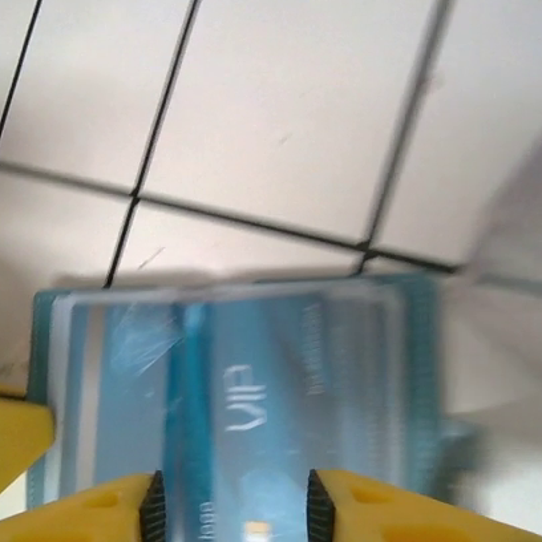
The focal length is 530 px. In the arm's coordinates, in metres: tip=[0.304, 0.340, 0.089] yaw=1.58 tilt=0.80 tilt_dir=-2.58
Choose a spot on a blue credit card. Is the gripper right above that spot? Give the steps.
Blue credit card: pixel (304, 407)
Where the gripper would land: (346, 462)
Gap right in the picture ≈ -0.011 m
Gap up in the picture ≈ 0.016 m
Picture right, in the arm's axes = (cos(yaw), sin(yaw)) = (cos(1.58), sin(1.58)) = (-0.009, 1.000)
Picture up, in the arm's axes = (-sin(yaw), cos(yaw)) = (-1.000, -0.009)
Move = gap right * picture right + gap up * picture up = -0.011 * (-0.009, 1.000) + 0.016 * (-1.000, -0.009) = (-0.016, -0.011) m
New position = tip + move = (0.304, 0.340) + (-0.016, -0.011) = (0.288, 0.329) m
Length of the move = sqrt((-0.016)^2 + (-0.011)^2) = 0.019 m
Lined up (within 0.02 m)? 0.019 < 0.02, so yes
